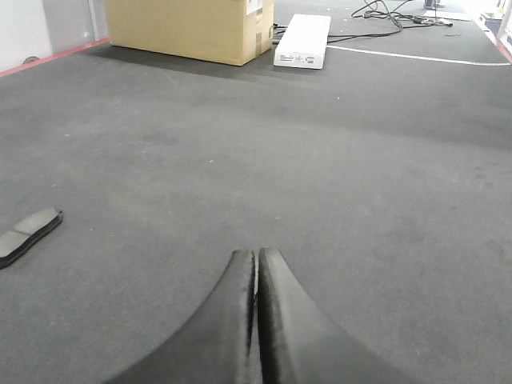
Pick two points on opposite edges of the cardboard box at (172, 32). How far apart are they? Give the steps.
Actual span ≈ 50.0 cm
Endpoints: (110, 32), (272, 32)
Apparent span = 272 - 110 = 162 px
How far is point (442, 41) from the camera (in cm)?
148.5
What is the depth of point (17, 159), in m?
0.641
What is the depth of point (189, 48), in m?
1.152
